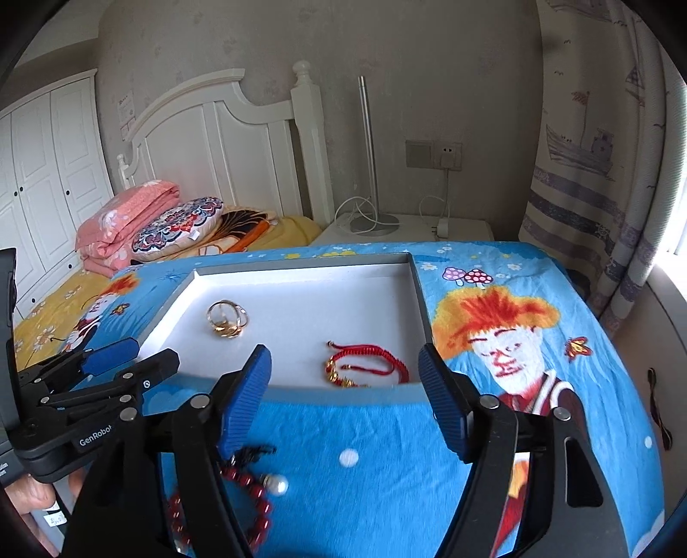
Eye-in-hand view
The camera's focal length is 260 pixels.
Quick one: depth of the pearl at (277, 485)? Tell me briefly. About 12.6 cm.
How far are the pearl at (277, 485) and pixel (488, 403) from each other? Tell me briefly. roughly 13.7 cm
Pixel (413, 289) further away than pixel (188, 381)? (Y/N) Y
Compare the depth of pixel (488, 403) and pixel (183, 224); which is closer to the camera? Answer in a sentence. The nearer one is pixel (488, 403).
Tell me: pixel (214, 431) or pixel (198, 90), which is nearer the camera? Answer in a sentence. That would be pixel (214, 431).
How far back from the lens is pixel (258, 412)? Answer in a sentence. It's about 18.3 cm away.
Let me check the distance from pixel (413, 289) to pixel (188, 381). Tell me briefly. Around 23.5 cm.
